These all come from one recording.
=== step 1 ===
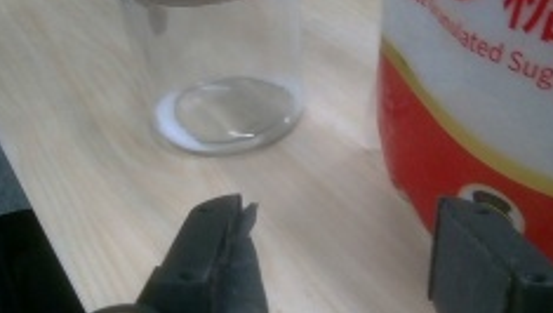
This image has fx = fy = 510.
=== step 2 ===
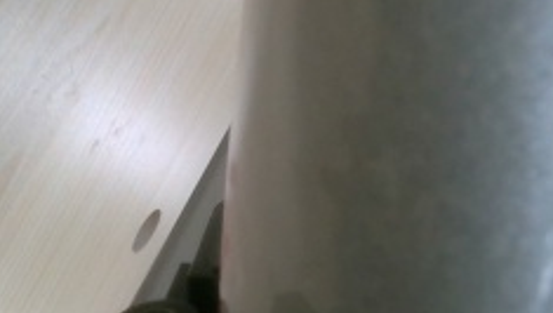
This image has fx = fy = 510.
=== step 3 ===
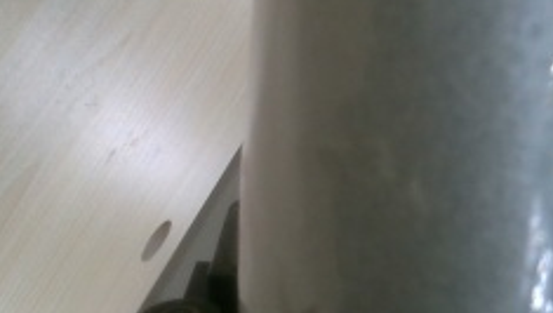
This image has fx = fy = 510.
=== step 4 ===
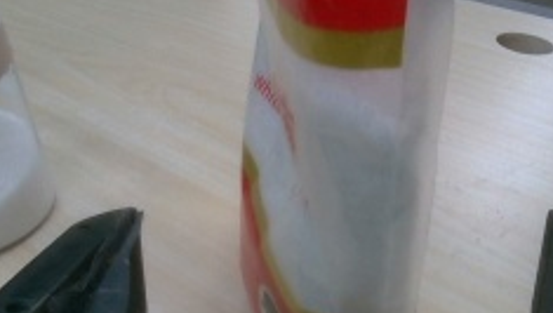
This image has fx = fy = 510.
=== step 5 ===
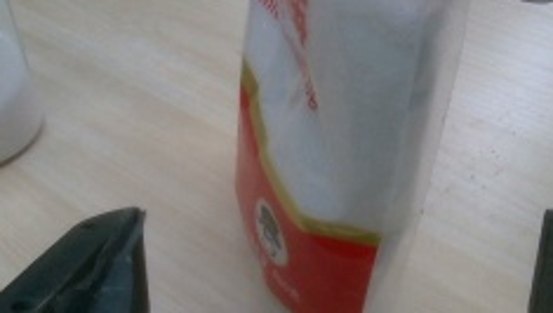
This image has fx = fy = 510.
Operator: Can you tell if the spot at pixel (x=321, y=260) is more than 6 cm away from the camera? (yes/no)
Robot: yes
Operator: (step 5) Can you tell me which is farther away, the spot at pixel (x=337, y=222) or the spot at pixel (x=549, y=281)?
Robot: the spot at pixel (x=337, y=222)
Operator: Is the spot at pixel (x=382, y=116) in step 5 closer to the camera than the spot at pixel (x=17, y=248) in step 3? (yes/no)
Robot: yes
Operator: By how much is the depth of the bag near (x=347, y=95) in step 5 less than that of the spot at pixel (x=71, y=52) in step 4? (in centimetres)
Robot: 31.1 cm
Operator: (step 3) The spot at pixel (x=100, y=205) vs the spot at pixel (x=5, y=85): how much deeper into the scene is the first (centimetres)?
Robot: 15.1 cm
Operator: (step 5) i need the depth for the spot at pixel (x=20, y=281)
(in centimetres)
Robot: 7.1 cm
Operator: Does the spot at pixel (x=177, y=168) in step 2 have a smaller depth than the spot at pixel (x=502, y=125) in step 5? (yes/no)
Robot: no
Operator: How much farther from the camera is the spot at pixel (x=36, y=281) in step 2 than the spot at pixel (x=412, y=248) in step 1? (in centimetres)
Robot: 17.5 cm
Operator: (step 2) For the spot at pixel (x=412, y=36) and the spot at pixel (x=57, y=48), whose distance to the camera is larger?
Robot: the spot at pixel (x=57, y=48)
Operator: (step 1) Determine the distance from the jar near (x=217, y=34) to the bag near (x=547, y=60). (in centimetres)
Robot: 12.6 cm
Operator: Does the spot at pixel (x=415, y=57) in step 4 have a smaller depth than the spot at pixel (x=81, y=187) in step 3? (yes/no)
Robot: yes
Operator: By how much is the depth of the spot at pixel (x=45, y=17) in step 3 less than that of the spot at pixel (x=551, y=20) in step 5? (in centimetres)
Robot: 13.4 cm
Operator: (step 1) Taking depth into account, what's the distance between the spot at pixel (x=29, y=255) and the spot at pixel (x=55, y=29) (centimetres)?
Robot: 15.5 cm
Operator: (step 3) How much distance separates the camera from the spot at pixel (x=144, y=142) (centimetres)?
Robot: 40.6 cm
